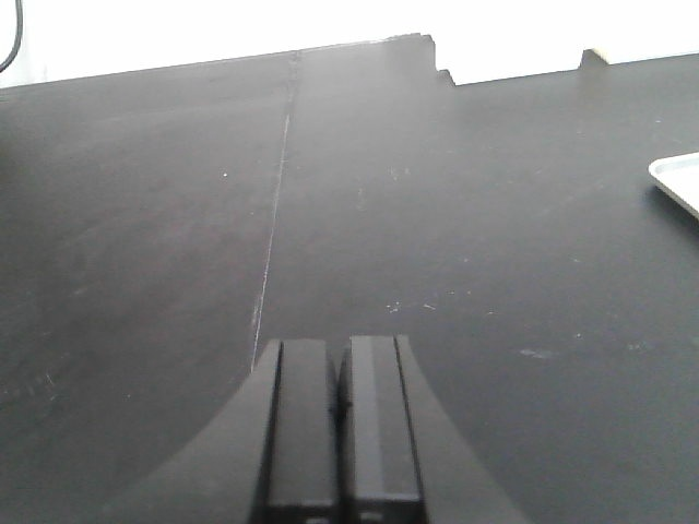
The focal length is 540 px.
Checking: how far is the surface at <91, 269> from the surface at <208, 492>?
~14.5 in
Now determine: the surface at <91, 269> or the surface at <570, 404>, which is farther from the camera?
the surface at <91, 269>
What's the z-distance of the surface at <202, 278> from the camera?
~14.6 in
